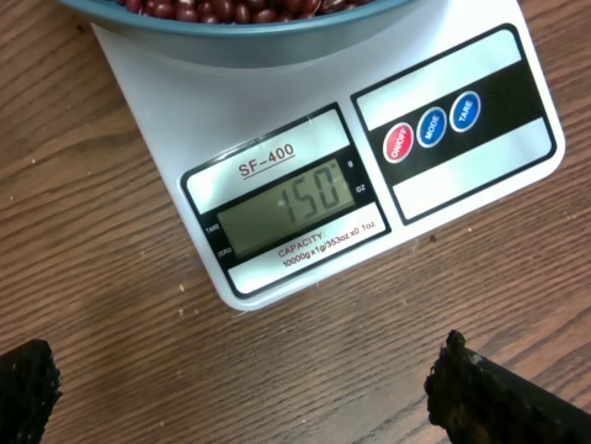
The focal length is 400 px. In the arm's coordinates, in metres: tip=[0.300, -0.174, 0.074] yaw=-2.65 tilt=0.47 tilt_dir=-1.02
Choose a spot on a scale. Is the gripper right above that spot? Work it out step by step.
Scale: at (351, 160)
Where the gripper would land: (255, 309)
Offset right in the picture ≈ 0.037 m
Offset up in the picture ≈ 0.059 m
Picture right, in the arm's axes = (cos(yaw), sin(yaw)) = (cos(-2.65), sin(-2.65)) = (-0.882, -0.472)
Picture up, in the arm's axes = (-sin(yaw), cos(yaw)) = (0.472, -0.882)
Move = offset right × picture right + offset up × picture up = 0.037 × (-0.882, -0.472) + 0.059 × (0.472, -0.882) = (-0.005, -0.070) m
New position = tip + move = (0.300, -0.174) + (-0.005, -0.070) = (0.295, -0.244) m
Length of the move = √((-0.005)² + (-0.070)²) = 0.070 m
Lined up (within 0.02 m)? 0.070 ≥ 0.02, so no
